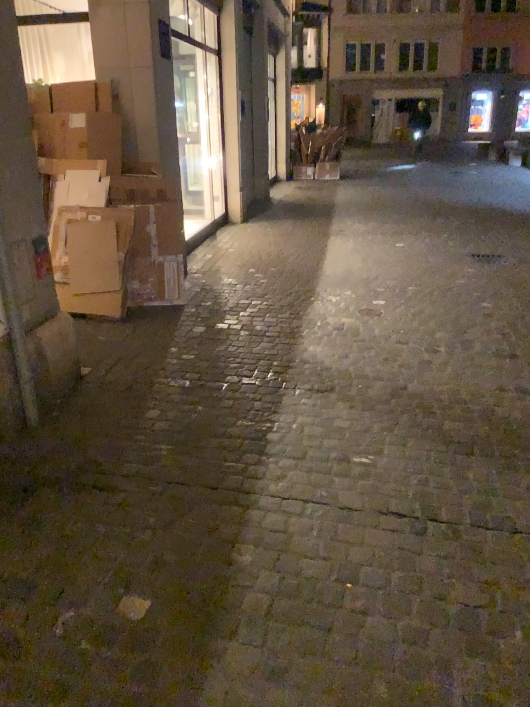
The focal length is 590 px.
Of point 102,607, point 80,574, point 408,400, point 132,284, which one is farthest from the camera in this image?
point 132,284

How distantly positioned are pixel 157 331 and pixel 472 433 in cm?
226

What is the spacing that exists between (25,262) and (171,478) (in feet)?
4.20

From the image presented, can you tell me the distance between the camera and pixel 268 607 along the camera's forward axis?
1787 mm

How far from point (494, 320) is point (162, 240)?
2.66 meters

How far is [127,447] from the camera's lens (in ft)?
8.76

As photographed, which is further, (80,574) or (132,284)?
(132,284)

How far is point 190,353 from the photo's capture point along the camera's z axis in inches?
147

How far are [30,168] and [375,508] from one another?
2.22 m

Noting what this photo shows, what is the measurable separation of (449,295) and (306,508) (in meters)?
3.20

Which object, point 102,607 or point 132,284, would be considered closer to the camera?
point 102,607

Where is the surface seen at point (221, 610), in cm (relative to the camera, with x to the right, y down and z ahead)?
(-13, 80, 178)

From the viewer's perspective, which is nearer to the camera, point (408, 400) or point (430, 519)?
point (430, 519)

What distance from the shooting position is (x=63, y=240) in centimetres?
446

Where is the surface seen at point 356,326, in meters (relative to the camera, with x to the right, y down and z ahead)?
(0.66, -0.14, 4.22)

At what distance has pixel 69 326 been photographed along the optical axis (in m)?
3.27

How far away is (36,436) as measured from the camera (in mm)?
2746

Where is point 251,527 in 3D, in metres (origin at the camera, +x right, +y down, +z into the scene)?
(-0.05, 0.66, 2.14)

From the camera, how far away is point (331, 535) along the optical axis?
82.7 inches

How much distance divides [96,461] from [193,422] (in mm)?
522

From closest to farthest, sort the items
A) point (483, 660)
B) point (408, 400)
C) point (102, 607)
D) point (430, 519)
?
1. point (483, 660)
2. point (102, 607)
3. point (430, 519)
4. point (408, 400)

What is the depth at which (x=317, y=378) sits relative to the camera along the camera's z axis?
337cm

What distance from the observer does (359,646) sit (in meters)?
1.65
